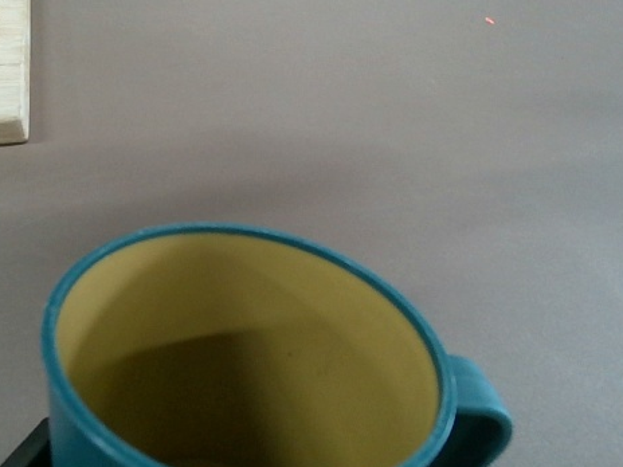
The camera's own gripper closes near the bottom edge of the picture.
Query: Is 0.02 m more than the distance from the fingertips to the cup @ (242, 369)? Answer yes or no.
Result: no
